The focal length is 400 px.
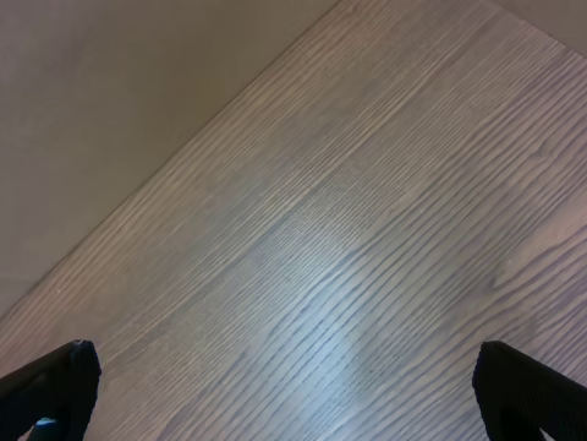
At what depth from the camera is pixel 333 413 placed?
1.349 feet

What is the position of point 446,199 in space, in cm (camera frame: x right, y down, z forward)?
(16.7, -2.3, 43.7)

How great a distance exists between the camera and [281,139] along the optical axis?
49.5 cm

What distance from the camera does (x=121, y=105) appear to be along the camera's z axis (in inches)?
15.94

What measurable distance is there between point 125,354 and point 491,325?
411 mm

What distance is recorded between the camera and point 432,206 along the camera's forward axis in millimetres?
439

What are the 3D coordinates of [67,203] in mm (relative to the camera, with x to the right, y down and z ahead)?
(-263, -19, 452)

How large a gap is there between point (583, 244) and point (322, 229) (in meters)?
0.262

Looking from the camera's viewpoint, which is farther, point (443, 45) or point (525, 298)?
point (443, 45)

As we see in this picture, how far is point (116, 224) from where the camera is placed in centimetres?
51.6

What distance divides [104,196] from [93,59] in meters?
0.190

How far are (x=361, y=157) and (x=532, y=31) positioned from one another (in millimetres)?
244

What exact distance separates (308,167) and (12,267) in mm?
378

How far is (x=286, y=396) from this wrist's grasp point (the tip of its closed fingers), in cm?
36.3

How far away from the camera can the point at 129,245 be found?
506 mm

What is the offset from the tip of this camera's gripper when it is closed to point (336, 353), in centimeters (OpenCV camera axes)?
(4.9, 10.7, 32.9)

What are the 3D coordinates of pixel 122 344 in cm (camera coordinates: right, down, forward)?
(-20.9, 15.2, 47.7)

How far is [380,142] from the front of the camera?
468 millimetres

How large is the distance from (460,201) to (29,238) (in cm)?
48.9

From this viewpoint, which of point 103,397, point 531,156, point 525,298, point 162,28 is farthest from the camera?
point 103,397

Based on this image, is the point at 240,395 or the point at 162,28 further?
the point at 240,395

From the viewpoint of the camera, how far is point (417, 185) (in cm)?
44.8

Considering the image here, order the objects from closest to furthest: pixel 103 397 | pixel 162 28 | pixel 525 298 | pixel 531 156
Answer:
pixel 162 28, pixel 525 298, pixel 531 156, pixel 103 397

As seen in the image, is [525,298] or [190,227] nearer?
[525,298]

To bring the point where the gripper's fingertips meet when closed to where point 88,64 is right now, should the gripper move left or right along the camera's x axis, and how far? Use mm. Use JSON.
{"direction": "left", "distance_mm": 180}

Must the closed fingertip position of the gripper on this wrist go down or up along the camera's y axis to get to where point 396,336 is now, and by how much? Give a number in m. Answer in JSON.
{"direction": "down", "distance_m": 0.086}

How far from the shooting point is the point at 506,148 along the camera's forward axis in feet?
1.433
